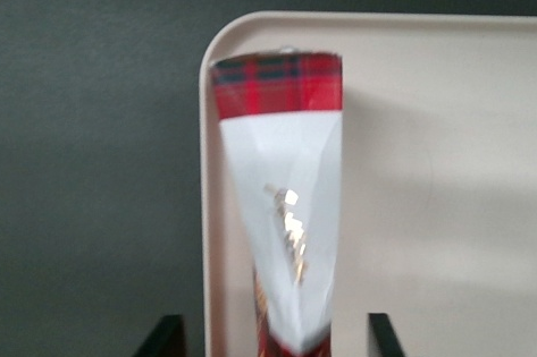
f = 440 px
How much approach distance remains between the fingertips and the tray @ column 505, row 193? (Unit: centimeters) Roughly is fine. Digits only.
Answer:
8
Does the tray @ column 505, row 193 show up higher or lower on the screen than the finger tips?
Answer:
higher
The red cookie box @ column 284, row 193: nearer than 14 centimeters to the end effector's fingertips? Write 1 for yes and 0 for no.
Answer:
1
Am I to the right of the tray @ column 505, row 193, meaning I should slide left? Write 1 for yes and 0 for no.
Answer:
0
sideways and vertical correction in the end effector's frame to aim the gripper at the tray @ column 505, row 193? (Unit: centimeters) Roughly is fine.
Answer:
12 right, 4 up
